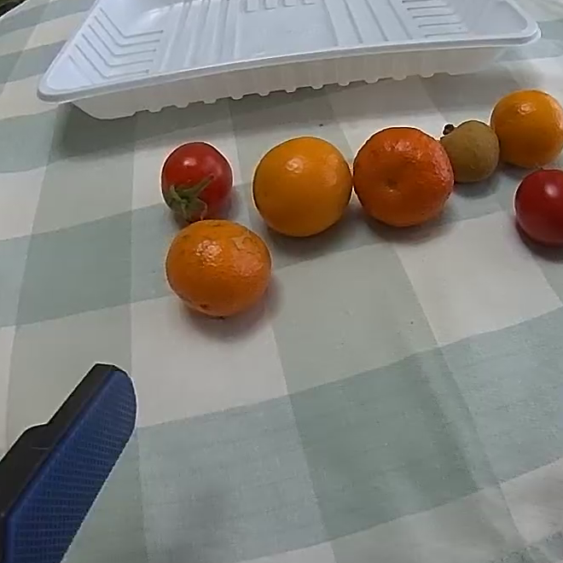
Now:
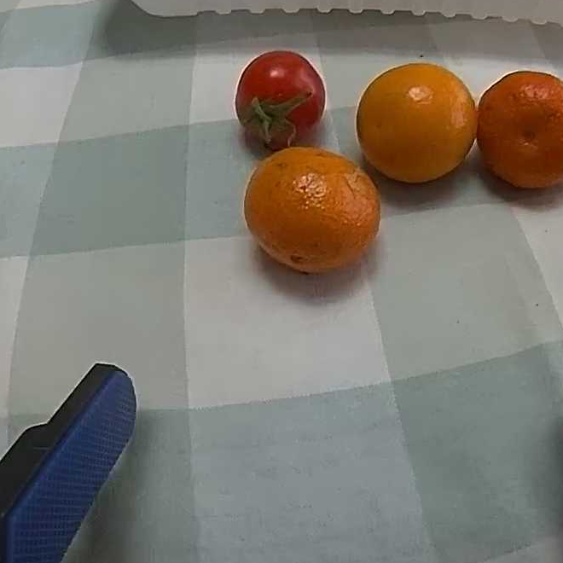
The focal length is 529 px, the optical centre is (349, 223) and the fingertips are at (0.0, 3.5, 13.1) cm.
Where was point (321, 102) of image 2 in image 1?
[228, 181]
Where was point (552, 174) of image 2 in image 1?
[419, 212]
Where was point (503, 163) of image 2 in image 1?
[377, 209]
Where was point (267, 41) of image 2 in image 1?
[191, 131]
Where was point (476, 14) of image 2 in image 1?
[368, 79]
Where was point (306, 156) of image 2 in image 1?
[204, 227]
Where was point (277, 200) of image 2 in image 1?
[183, 264]
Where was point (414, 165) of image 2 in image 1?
[299, 223]
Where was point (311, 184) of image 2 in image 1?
[206, 248]
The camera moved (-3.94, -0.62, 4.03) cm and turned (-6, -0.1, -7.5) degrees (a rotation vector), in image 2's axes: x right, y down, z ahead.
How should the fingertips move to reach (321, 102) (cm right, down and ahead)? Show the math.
Match in image 1: (228, 181)
Lens distortion: small
Without the rotation = (228, 181) rotated by (6, 0.1, 7.5) degrees = (237, 109)
Parallax in x = 237 − 321 = -84 px
Pixels from centre = 237 − 349 = -112 px
Depth = (focal length × move right − pixels from centre × move ahead) / parallax = (529 × (-3.94) − (-112) × 4.03) / (-84) = (-2084.26 − (-451.36)) / (-84) = -1632.9 / (-84) = 19.4 cm
Right of the camera = (x − centre x) × depth / focal length = (321 − 349) × 19.4 / 529 = -1.0 cm
Down from the camera = (y − centre y) × depth / focal length = (102 − 223) × 19.4 / 529 = -4.4 cm
From the fingertips = (right, down, depth) − fingertips = (-1.0, -4.4, 19.4) − (0.0, 3.5, 13.1) = (-1.0, -7.9, 6.3) cm
Between the fingers? no
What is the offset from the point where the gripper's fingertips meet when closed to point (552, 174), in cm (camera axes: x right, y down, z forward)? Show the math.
Match in image 1: (419, 212)
Lens distortion: too large to triangulate
Depth by eye ≈ 17.3 cm
Right of the camera ≈ 7.0 cm
Down from the camera ≈ -1.7 cm
From the fingertips = (right, down, depth) − fingertips = (7.0, -1.7, 17.3) − (0.0, 3.5, 13.1) = (7.0, -5.2, 4.2) cm
Between the fingers? no
